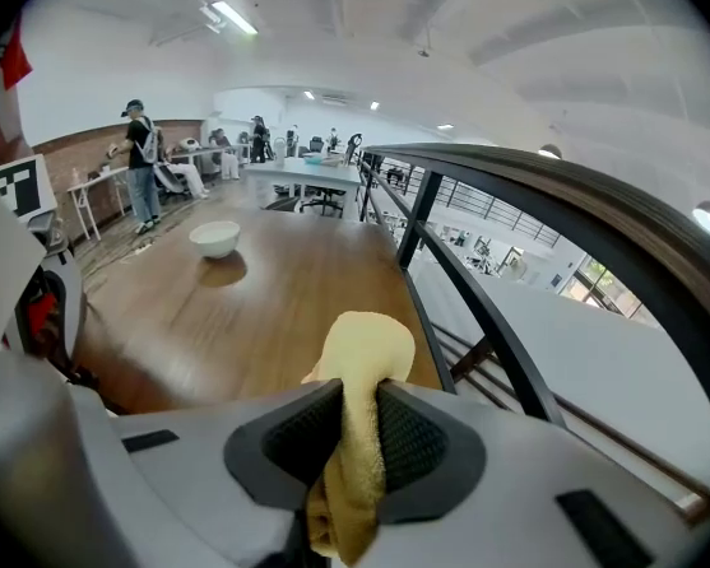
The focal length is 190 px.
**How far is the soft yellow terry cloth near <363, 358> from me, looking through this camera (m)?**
0.106 m

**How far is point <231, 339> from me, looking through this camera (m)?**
0.218 m

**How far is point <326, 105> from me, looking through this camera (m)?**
3.564 m

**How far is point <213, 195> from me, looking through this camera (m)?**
2.777 m

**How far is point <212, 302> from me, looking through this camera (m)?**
0.254 m

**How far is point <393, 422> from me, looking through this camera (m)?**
0.084 m

